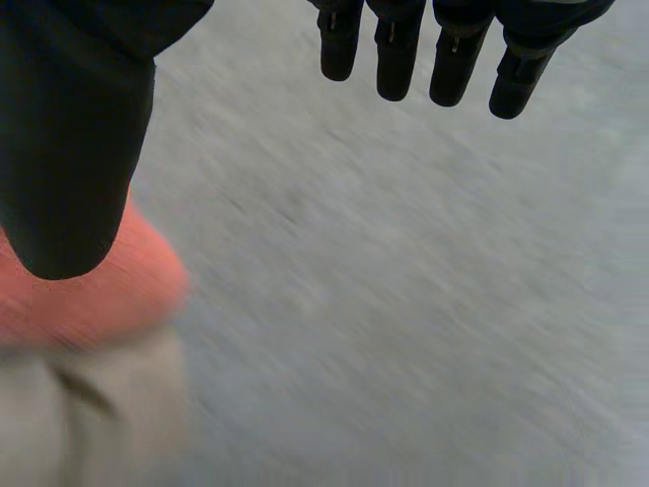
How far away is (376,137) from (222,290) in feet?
1.11

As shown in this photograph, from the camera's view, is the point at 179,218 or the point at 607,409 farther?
the point at 607,409

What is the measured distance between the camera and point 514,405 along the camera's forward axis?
0.78 meters

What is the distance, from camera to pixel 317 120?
23.59 inches

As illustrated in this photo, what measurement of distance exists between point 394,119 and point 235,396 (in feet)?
1.70

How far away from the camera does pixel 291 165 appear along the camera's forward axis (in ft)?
1.99

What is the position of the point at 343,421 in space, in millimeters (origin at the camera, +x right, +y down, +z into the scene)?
(40, 325, 714)

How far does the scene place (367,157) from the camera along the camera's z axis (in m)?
0.63

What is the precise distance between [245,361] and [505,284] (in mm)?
478

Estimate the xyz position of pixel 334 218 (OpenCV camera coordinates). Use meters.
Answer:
(0.021, -0.034, 0.635)

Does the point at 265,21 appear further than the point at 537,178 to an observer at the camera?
No

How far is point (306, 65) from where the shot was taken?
580mm

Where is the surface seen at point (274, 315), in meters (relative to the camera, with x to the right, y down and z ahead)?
(-0.076, 0.121, 0.647)

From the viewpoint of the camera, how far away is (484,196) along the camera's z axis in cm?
67.9

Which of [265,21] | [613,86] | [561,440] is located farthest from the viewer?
[561,440]

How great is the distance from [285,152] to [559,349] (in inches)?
25.60

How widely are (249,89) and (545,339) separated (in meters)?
0.70

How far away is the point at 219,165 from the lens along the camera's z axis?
0.58 metres

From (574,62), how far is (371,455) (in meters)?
0.78

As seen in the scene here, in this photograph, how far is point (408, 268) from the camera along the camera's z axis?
2.222 ft

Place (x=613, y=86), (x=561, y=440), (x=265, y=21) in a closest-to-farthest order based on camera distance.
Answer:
1. (x=265, y=21)
2. (x=613, y=86)
3. (x=561, y=440)

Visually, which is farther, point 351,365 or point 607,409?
point 607,409

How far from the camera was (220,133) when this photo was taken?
0.57 meters
